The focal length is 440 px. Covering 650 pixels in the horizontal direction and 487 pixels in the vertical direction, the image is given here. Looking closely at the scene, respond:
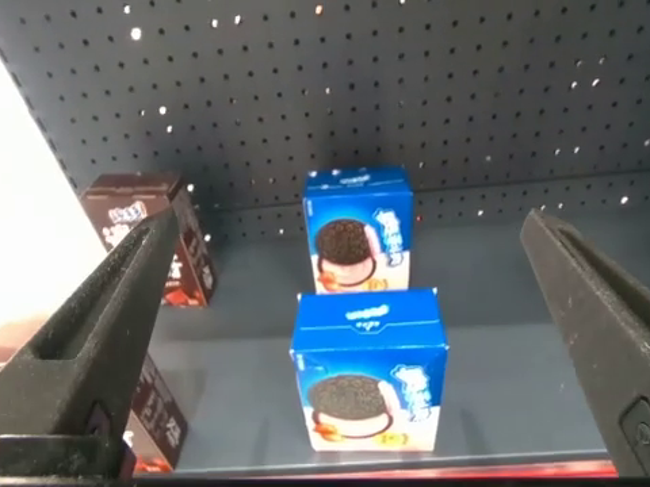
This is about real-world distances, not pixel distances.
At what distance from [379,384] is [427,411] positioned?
49 mm

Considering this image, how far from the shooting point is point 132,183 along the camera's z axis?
434mm

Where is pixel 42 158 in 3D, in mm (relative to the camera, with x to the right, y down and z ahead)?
(-332, -100, 511)

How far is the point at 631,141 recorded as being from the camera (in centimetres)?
50.8

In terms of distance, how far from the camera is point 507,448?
0.35 m

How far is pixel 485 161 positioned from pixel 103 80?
434mm

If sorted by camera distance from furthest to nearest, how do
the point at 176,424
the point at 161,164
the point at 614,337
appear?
the point at 161,164, the point at 176,424, the point at 614,337

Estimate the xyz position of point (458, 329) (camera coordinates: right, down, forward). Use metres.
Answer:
(0.133, 0.086, 0.443)

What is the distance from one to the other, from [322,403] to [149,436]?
135mm

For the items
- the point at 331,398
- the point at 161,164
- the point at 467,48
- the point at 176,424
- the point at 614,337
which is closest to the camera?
the point at 614,337

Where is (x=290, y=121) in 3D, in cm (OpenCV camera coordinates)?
(-3.8, -13.5, 49.0)

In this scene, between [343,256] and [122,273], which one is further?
[343,256]

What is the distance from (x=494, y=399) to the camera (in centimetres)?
38.1

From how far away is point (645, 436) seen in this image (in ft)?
0.26

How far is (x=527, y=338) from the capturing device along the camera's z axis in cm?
42.6

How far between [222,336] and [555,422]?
0.32 metres

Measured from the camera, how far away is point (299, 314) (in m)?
0.28

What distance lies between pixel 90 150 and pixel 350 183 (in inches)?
12.87

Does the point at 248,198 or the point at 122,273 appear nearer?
the point at 122,273

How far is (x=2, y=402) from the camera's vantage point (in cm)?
7.0

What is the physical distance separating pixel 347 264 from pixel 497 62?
0.834ft

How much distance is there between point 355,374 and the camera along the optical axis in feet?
0.91

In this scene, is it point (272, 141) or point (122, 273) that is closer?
point (122, 273)
